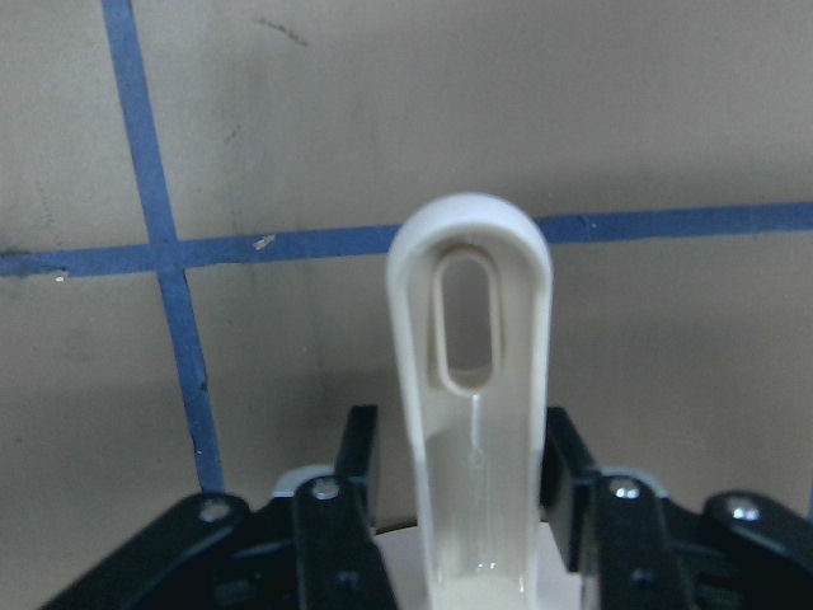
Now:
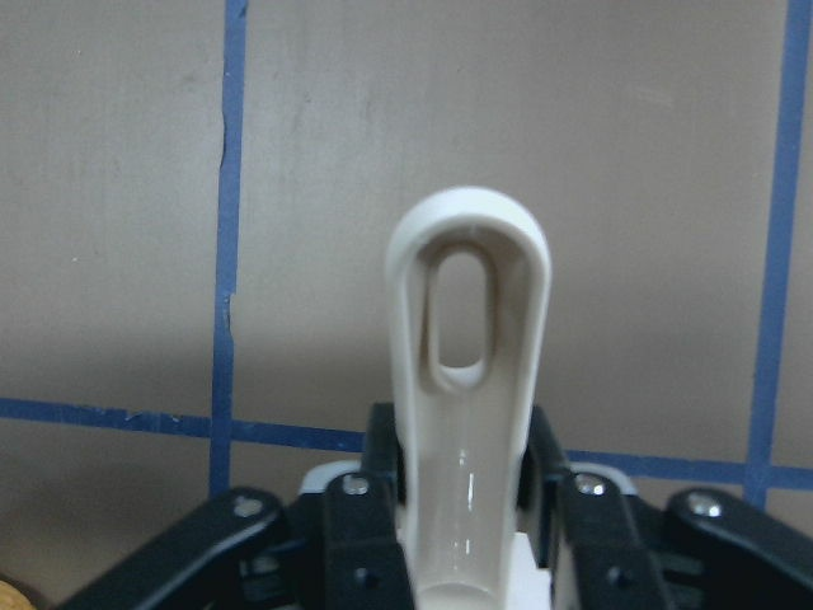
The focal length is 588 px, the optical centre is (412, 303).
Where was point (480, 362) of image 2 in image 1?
moved
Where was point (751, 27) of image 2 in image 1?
out of view
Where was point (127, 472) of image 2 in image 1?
out of view
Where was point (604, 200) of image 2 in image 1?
hidden
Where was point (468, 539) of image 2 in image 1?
moved
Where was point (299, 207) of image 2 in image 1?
hidden
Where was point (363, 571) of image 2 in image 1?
on the gripper
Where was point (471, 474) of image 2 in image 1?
moved
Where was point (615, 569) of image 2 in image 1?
on the gripper
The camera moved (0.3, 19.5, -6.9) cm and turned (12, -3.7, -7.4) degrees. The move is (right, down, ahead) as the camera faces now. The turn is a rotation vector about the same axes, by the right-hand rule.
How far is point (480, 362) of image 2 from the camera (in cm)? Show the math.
Match in image 1: it moved, so can't triangulate
Depth by eye ~ 15.0 cm
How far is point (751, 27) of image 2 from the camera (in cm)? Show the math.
Match in image 1: out of view, so can't triangulate
Depth by eye ~ 25.3 cm
